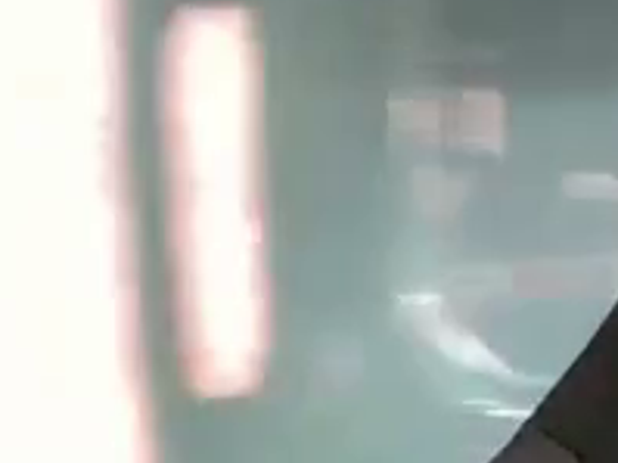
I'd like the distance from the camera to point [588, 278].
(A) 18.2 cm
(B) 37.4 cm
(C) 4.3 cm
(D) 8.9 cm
(A) 18.2 cm

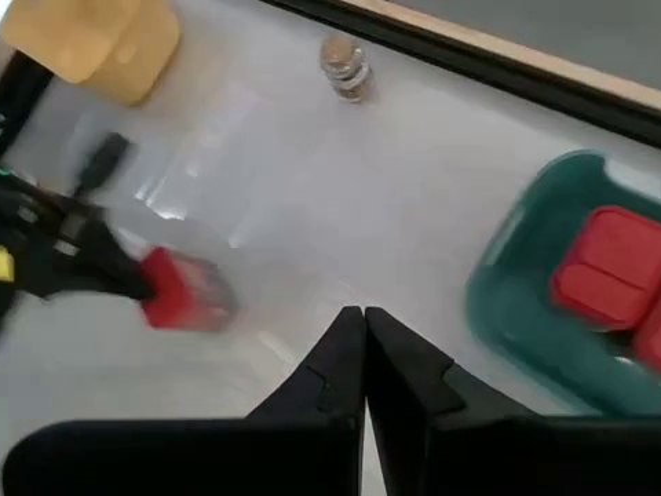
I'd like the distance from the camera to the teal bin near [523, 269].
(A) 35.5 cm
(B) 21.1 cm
(A) 35.5 cm

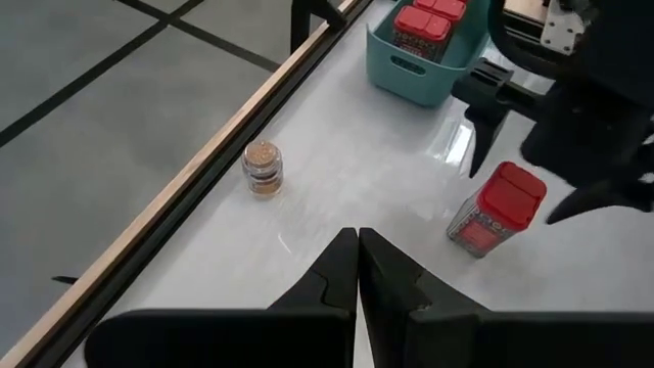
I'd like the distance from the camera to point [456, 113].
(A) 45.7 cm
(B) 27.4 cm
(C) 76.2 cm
(A) 45.7 cm

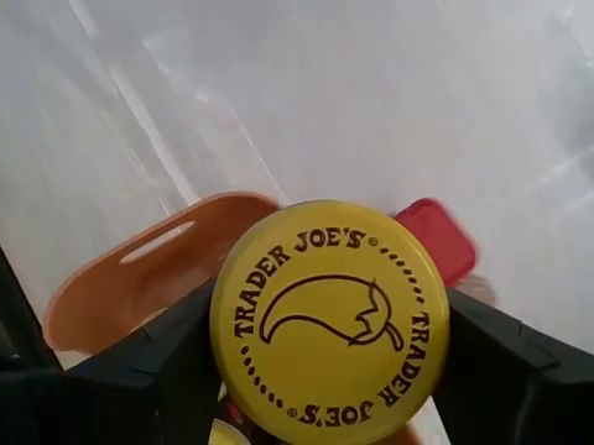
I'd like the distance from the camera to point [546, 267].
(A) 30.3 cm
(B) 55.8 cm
(A) 30.3 cm

